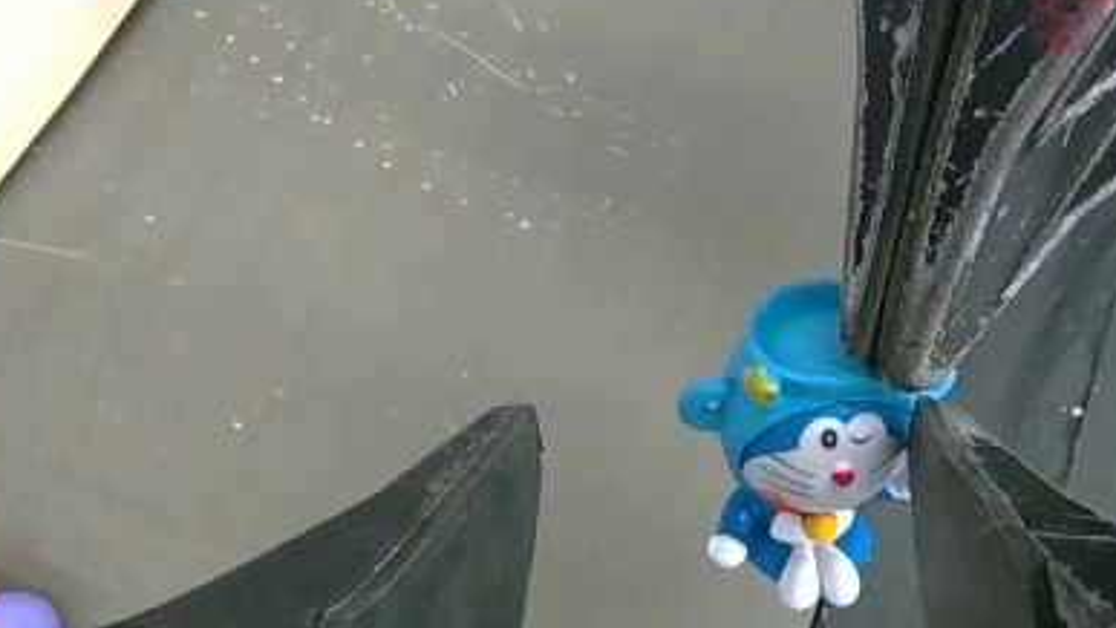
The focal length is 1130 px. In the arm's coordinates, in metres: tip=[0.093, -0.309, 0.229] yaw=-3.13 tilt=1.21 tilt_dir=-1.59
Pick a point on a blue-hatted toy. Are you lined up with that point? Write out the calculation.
Blue-hatted toy: pixel (808, 427)
Spot straight below the gripper: (719, 431)
Gap right in the picture ≈ 0.011 m
Gap up in the picture ≈ -0.001 m
Picture right, in the arm's axes = (cos(yaw), sin(yaw)) = (cos(-3.13), sin(-3.13)) = (-1.000, -0.012)
Picture up, in the arm's axes = (-sin(yaw), cos(yaw)) = (0.012, -1.000)
Move = gap right · picture right + gap up · picture up = 0.011 · (-1.000, -0.012) + (-0.001) · (0.012, -1.000) = (-0.011, 0.001) m
Target = tip + move = (0.093, -0.309) + (-0.011, 0.001) = (0.082, -0.308) m
Distance to move = √((-0.011)² + 0.001²) = 0.011 m
Lined up (within 0.02 m)? 0.011 < 0.02, so yes
